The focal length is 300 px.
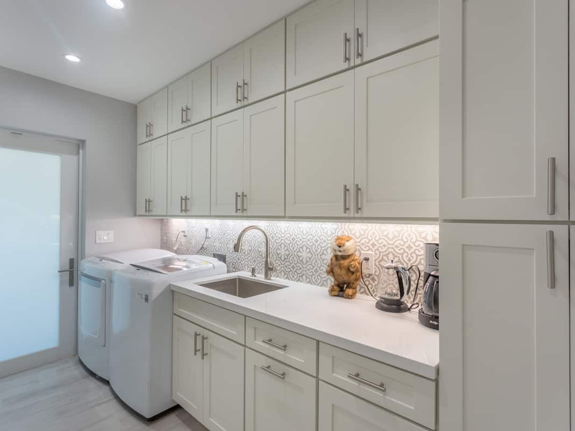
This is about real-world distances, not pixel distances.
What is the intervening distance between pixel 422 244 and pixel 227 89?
1614 millimetres

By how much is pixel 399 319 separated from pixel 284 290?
0.72 metres

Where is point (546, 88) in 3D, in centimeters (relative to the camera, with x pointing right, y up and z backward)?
(64, 31, -76)

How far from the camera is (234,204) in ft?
6.76

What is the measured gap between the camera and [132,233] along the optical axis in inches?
122

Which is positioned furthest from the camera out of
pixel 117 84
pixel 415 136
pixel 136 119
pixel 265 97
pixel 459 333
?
pixel 136 119

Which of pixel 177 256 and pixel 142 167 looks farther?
pixel 142 167

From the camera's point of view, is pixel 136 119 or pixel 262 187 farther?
pixel 136 119

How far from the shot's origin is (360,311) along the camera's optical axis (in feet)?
4.80

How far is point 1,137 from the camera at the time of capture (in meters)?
2.39

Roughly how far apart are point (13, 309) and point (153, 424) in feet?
5.44

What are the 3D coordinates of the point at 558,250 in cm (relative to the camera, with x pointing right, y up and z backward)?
(66, -9, -75)

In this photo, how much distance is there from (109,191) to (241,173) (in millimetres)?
1716

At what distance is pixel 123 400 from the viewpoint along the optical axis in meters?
2.08

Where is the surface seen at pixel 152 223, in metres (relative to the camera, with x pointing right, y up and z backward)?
(-1.50, -0.09, -3.28)

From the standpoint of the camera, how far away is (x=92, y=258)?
2.64 m

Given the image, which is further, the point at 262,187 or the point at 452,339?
the point at 262,187

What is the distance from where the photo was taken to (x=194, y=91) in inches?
93.8

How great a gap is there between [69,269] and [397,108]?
310cm

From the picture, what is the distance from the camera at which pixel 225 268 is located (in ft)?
7.86

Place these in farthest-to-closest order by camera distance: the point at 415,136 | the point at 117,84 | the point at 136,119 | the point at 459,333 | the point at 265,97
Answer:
the point at 136,119, the point at 117,84, the point at 265,97, the point at 415,136, the point at 459,333

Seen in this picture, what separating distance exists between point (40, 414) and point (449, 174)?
2.85 metres

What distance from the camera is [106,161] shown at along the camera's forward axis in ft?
9.54
